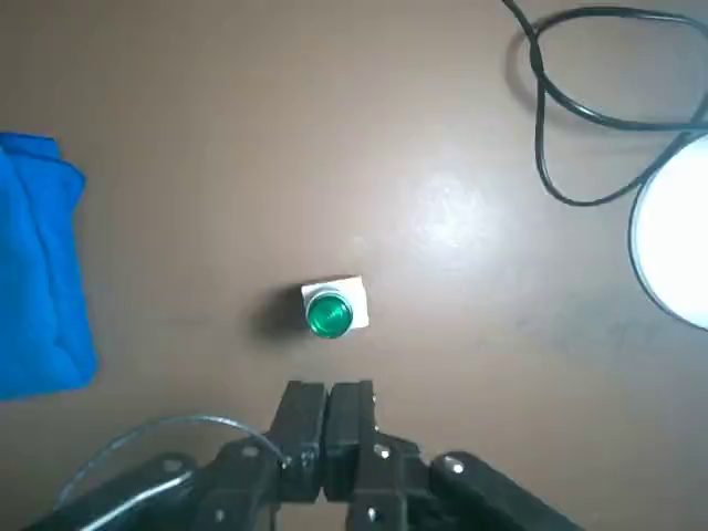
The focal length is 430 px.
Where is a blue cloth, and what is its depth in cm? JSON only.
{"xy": [39, 266], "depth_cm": 27.8}
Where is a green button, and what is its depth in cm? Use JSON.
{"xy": [330, 312], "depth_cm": 22.4}
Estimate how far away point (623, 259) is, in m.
0.30
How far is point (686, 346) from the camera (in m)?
0.30
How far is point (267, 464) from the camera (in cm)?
9.6
